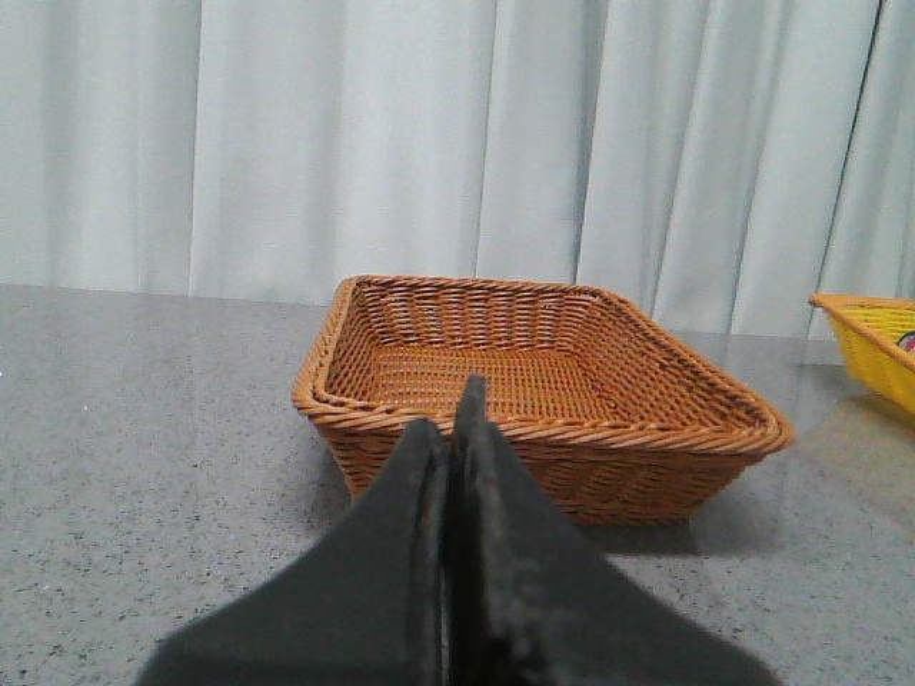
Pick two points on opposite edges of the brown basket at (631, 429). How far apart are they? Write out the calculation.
True span ≈ 24.1 cm
Edge pixels: (300, 370), (791, 429)
Apparent span = √((791 − 300)² + (429 − 370)²) = 495 px
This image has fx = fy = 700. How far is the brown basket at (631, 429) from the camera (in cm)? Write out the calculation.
Depth = focal length × true span / apparent span = 700 × 24.1 / 495 = 34.1 cm
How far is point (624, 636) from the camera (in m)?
0.06
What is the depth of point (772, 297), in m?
0.82
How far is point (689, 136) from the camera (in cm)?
76.9
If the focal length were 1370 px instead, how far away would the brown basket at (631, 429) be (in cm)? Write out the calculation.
Depth = focal length × true span / apparent span = 1370 × 24.1 / 495 = 66.7 cm
